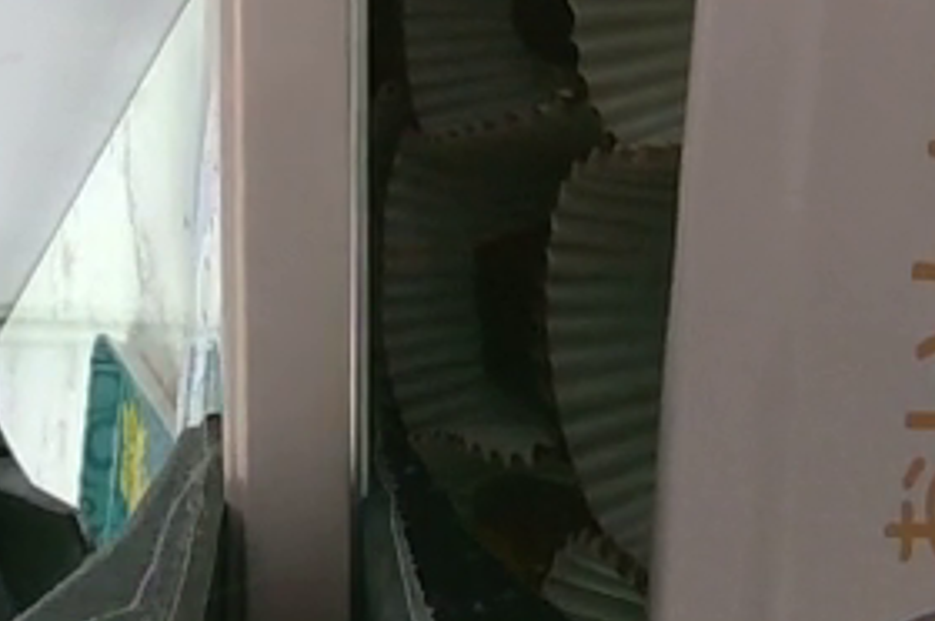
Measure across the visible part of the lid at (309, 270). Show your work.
True size ≈ 1.2 cm
Edges: (222, 270), (362, 270)
Size in the image = 362 − 222 = 140 px
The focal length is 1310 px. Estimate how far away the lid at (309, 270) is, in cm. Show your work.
Depth = focal length × true size ÷ size in the image = 1310 × 1.2 ÷ 140 = 11.2 cm
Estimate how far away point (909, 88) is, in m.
0.123
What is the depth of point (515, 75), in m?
0.232
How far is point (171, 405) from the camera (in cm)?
51.5
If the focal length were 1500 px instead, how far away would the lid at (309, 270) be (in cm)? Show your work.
Depth = focal length × true size ÷ size in the image = 1500 × 1.2 ÷ 140 = 12.9 cm
